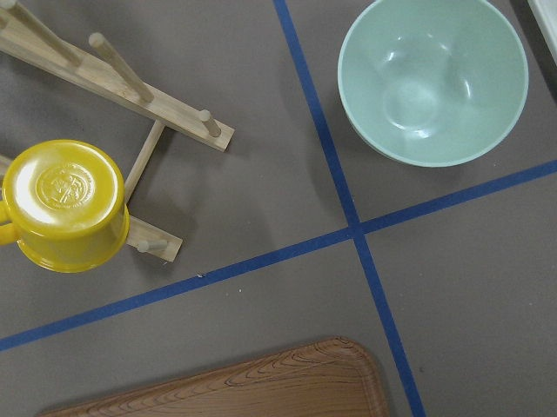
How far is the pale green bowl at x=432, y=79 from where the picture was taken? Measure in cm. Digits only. 32.7
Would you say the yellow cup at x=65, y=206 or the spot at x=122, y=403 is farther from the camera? spot at x=122, y=403
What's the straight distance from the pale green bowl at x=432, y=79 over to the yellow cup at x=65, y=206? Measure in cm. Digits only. 28.5
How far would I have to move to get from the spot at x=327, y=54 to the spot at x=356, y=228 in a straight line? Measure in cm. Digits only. 15.1
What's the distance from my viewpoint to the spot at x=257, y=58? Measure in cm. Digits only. 34.8
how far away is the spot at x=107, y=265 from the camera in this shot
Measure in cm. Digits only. 34.2
